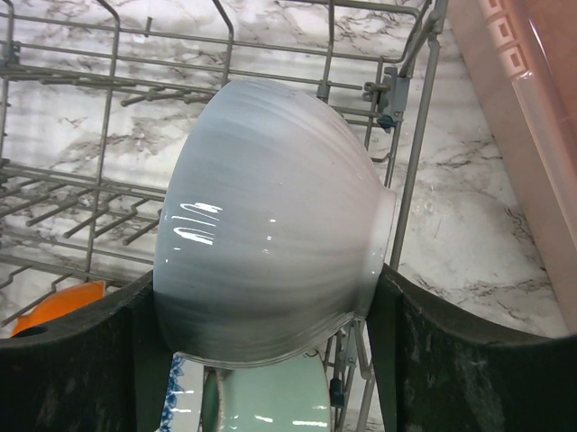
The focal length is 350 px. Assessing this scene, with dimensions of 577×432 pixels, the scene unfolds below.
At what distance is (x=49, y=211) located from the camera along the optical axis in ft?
1.25

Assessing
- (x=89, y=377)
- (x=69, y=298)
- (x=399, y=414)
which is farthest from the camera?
(x=69, y=298)

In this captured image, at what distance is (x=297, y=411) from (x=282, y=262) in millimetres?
163

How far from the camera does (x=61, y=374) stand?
63mm

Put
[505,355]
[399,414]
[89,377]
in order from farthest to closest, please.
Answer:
[399,414] > [89,377] > [505,355]

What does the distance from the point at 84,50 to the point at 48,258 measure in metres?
0.23

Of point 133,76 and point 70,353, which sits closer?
point 70,353

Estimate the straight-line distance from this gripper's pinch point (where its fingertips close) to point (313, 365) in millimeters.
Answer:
118

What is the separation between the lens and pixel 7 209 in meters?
0.39

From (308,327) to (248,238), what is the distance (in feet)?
0.12

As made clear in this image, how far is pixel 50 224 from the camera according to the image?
382mm

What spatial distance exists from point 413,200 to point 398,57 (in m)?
0.14

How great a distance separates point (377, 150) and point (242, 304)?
27.2 centimetres

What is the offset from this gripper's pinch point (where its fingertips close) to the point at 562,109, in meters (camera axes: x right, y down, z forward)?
(0.168, -0.085, 0.060)

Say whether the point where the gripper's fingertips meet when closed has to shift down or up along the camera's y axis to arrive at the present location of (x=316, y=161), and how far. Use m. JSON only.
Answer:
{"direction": "up", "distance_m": 0.037}

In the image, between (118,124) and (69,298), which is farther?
(118,124)

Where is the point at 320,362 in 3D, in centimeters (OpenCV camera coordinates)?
(2.0, 9.7, 23.8)

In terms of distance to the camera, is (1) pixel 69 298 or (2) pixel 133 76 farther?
(2) pixel 133 76

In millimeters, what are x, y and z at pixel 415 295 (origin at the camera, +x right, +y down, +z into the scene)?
(34, 21, 97)

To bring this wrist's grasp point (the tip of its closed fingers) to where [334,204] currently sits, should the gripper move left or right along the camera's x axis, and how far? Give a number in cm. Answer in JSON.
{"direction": "right", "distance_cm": 1.9}

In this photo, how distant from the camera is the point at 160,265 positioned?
0.329 ft

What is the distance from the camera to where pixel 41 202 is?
38.3 centimetres

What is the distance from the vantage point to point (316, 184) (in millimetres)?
106

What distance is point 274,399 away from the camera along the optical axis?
0.736 feet

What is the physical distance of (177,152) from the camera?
1.188ft

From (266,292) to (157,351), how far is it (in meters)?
0.04

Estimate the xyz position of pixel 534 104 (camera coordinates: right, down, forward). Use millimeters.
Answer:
(151, -71, 216)
